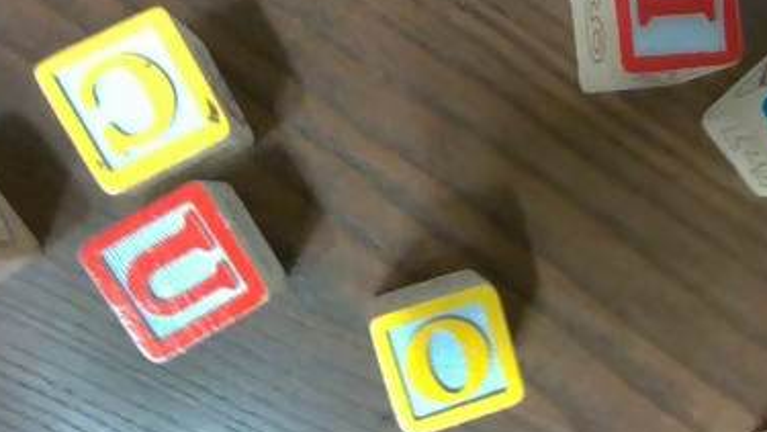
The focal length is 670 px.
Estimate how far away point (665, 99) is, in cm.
18.4
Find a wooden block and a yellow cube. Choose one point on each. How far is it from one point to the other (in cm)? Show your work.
Wooden block: at (133, 89), depth ≈ 13.7 cm
Yellow cube: at (444, 347), depth ≈ 15.0 cm
Difference in the image plane ≈ 8.5 cm
Depth difference = 15.0 − 13.7 = 1.3 cm
Total distance = √(difference in the image plane² + depth difference²) = √(8.5² + 1.3²) = 8.6 cm
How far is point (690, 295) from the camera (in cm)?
19.0
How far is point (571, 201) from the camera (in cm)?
18.3
